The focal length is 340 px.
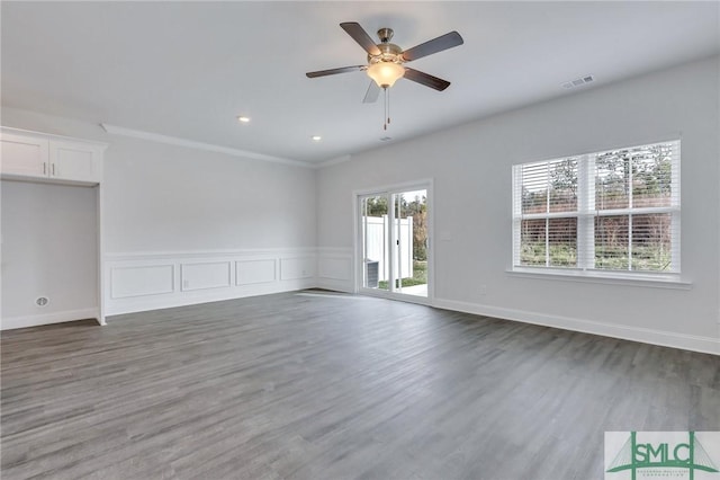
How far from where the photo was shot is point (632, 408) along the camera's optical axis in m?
2.26

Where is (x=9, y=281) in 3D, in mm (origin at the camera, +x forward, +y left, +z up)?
(4301, 4469, -524)

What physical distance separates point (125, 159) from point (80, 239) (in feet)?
4.37

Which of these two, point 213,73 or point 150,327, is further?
point 150,327

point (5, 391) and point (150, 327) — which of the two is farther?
point (150, 327)

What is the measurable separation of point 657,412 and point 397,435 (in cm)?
173

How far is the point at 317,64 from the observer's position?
3.26 m

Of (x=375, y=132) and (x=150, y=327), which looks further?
(x=375, y=132)

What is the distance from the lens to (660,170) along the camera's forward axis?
3545mm

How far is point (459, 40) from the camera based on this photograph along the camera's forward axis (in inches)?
88.3

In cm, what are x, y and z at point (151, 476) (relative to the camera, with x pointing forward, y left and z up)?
(165, 102, -115)

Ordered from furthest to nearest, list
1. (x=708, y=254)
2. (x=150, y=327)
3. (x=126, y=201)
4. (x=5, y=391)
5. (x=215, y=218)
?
(x=215, y=218) → (x=126, y=201) → (x=150, y=327) → (x=708, y=254) → (x=5, y=391)

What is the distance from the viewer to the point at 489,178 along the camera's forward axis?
4824 mm

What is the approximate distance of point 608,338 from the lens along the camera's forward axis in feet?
12.2

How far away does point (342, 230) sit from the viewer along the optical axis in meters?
7.11

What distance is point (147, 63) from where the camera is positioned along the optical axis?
3201 millimetres

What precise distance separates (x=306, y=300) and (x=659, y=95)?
5473 mm

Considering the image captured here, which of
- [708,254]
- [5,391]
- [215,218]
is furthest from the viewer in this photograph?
[215,218]

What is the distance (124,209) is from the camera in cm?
515

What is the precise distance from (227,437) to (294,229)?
555cm

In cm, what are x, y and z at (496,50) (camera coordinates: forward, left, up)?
(302, -122, 170)

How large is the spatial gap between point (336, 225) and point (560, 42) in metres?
5.06

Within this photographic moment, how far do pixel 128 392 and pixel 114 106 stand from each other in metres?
3.55
